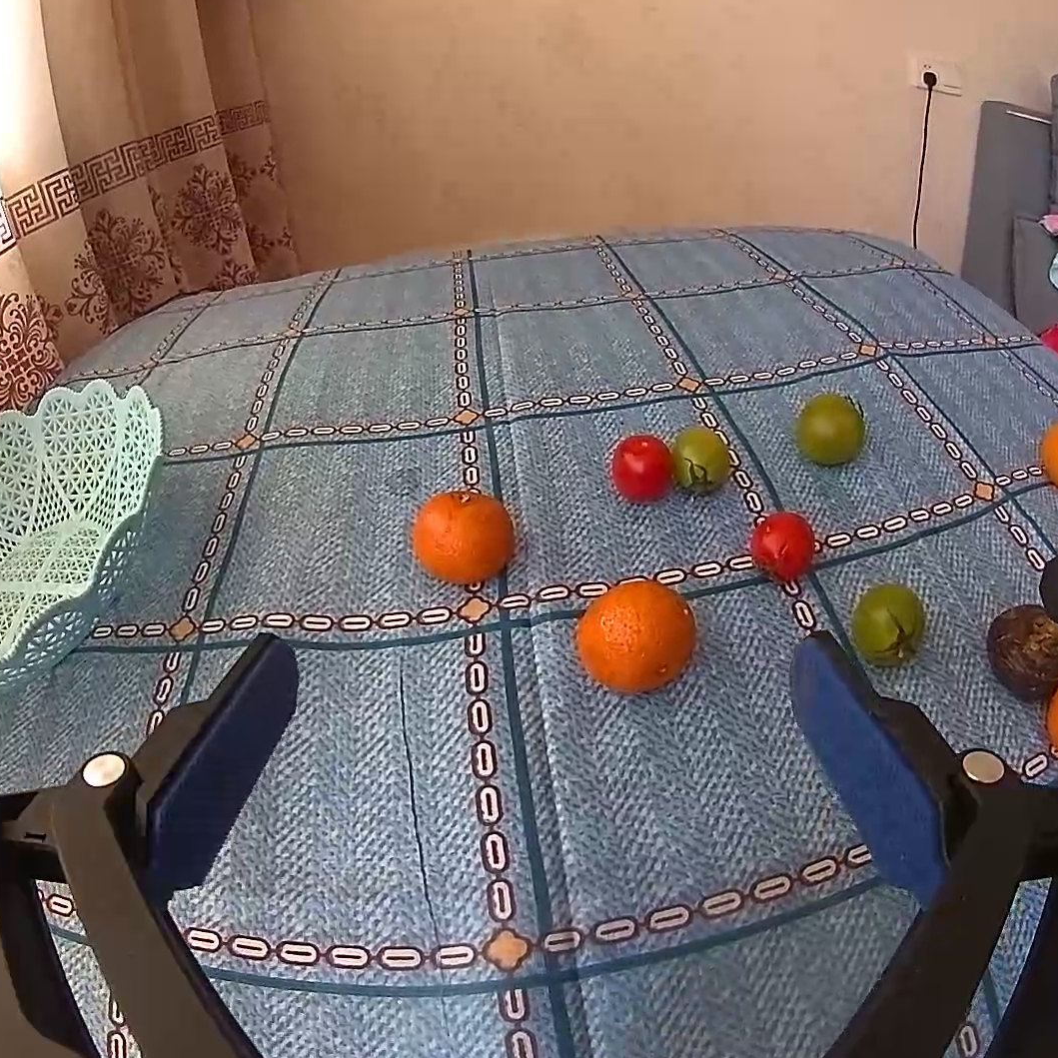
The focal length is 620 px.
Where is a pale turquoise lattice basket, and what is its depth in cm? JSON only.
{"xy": [43, 487], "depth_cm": 27.9}
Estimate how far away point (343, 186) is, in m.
1.146
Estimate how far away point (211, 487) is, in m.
0.297
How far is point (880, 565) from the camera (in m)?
0.233
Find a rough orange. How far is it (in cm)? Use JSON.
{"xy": [636, 631], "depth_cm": 18.3}
